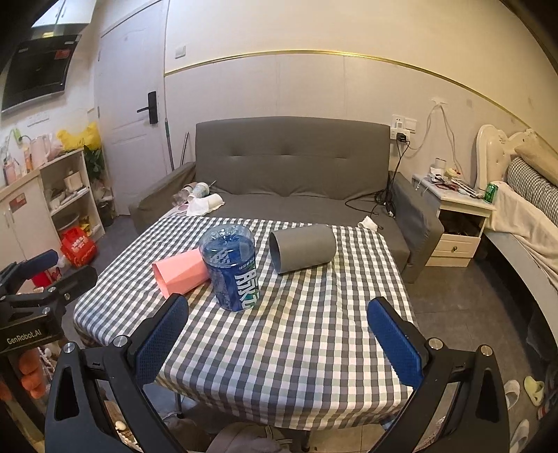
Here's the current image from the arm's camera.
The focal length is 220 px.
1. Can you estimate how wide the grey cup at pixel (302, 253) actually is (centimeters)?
about 6.8 cm
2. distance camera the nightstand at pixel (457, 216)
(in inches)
about 39.3 in
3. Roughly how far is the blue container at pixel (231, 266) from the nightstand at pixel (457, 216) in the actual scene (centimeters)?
about 139.8 cm
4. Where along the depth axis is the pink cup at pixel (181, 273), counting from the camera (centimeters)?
about 28.5 cm
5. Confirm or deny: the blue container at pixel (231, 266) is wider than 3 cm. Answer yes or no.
yes
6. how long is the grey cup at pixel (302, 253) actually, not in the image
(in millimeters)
about 118 mm
